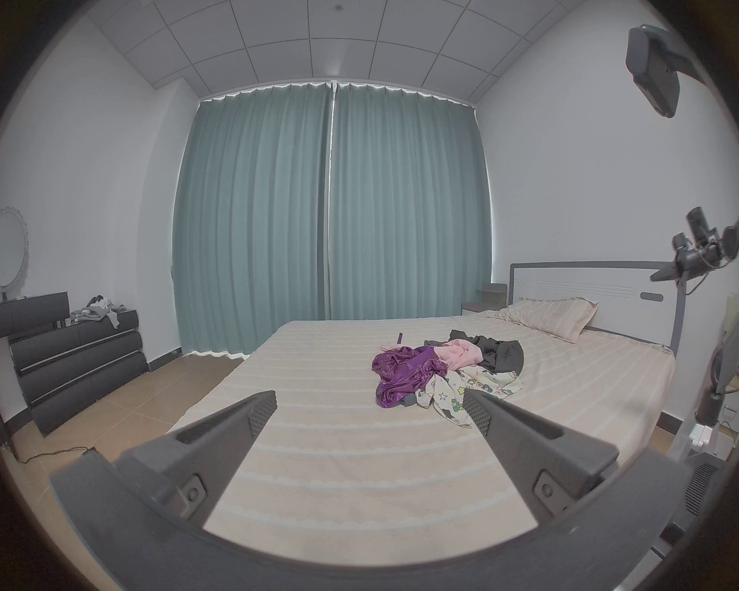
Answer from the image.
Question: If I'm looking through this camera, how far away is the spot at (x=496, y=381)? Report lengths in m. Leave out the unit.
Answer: 0.503

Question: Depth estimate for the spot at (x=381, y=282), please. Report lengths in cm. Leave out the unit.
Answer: 179.2

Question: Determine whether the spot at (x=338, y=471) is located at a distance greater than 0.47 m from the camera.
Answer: No

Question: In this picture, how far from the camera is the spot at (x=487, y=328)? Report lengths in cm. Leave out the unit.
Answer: 116.8

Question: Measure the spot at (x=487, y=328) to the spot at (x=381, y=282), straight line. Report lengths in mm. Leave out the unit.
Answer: 963

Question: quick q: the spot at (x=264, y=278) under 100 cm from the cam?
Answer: No

